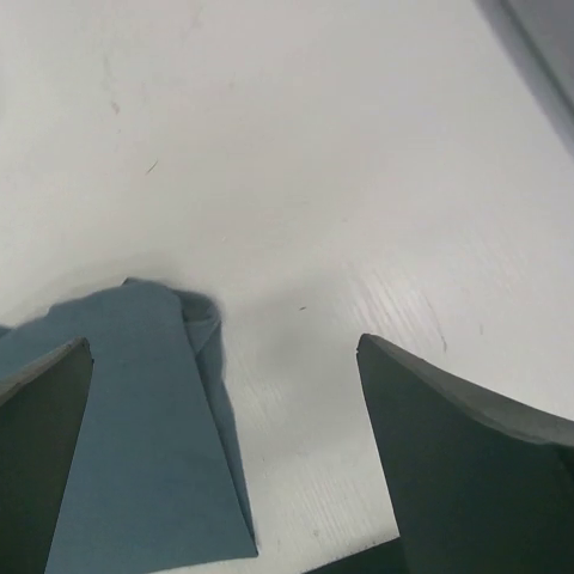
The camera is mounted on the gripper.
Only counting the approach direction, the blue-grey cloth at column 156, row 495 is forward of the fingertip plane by 1.1 inches.
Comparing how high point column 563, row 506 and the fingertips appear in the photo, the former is lower.
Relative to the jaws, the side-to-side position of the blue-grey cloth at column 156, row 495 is 2.2 inches left.
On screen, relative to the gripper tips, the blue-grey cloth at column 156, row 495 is lower.
